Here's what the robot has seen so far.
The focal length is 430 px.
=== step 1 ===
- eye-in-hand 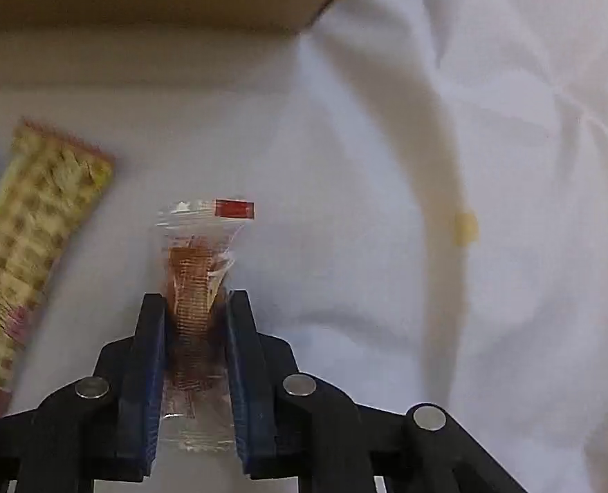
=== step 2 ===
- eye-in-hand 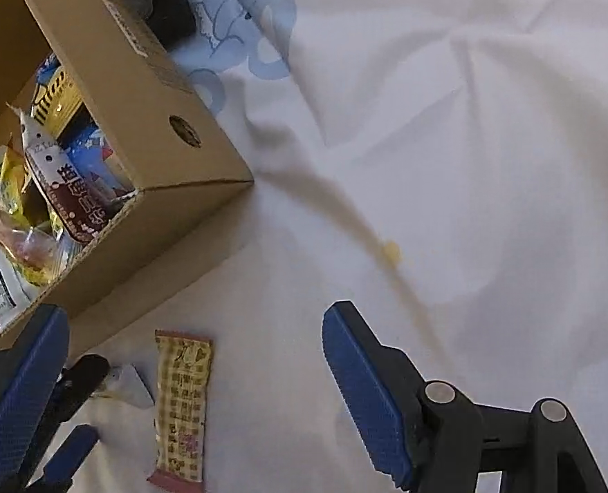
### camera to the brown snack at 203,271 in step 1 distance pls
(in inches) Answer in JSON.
{"estimate_in": 4.5}

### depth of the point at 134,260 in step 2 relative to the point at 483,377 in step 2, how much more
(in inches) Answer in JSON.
{"estimate_in": 1.8}

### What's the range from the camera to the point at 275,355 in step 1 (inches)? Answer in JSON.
{"estimate_in": 3.8}

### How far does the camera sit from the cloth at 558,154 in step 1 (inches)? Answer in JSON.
{"estimate_in": 5.8}

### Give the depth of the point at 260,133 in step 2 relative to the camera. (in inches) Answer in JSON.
{"estimate_in": 7.9}

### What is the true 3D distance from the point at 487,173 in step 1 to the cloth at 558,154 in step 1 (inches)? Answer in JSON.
{"estimate_in": 1.6}

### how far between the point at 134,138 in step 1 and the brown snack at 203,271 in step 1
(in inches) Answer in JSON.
{"estimate_in": 1.9}

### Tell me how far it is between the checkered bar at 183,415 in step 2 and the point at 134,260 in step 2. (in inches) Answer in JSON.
{"estimate_in": 3.4}

